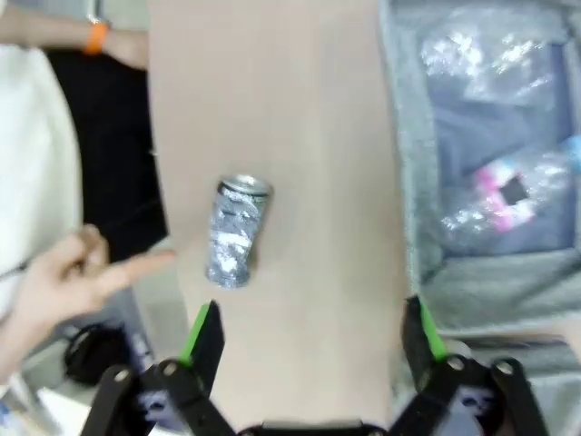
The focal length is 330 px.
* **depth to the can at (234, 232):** 32 centimeters
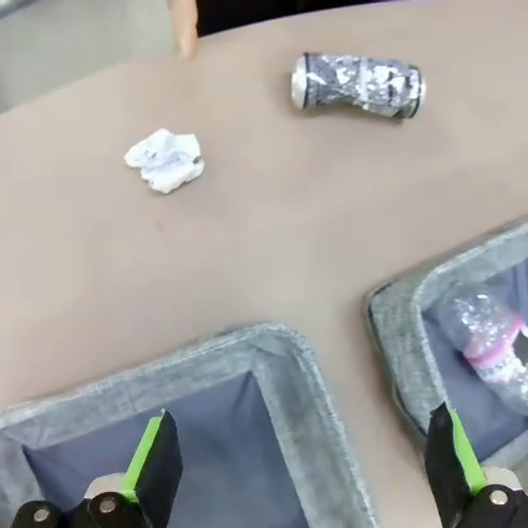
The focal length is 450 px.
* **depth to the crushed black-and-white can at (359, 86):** 35 centimeters
